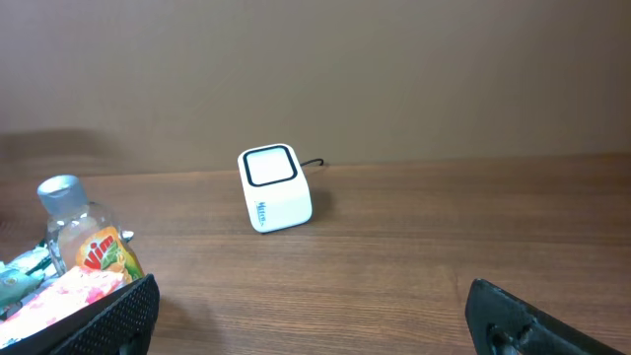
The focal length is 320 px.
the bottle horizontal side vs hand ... left
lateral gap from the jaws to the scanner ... left: 55 millimeters
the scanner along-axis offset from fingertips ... 326 millimeters
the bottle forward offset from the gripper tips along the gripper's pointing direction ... 162 millimeters
